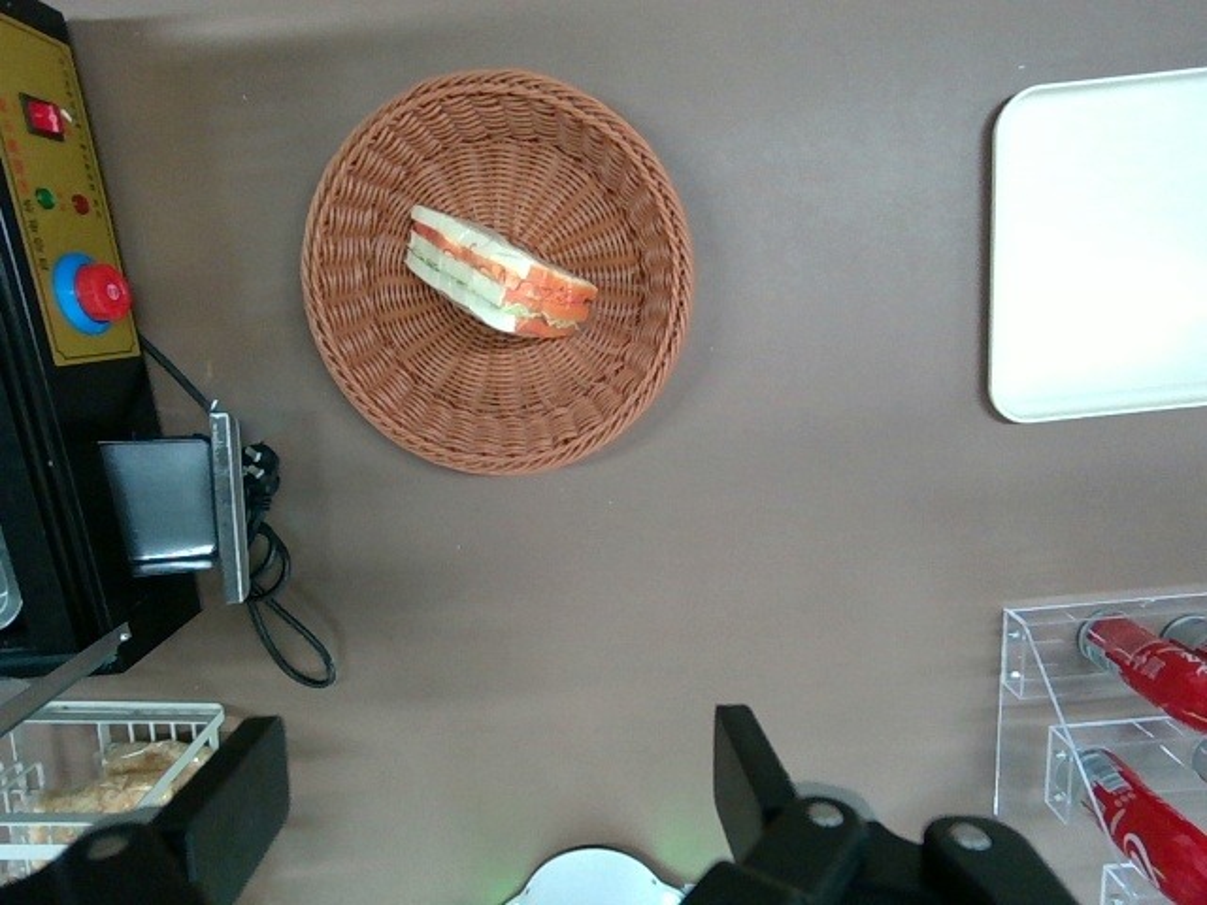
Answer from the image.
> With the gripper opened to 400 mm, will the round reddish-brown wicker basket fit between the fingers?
yes
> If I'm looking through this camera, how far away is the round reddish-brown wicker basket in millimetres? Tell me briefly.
In camera coordinates, the round reddish-brown wicker basket has a depth of 569 mm.
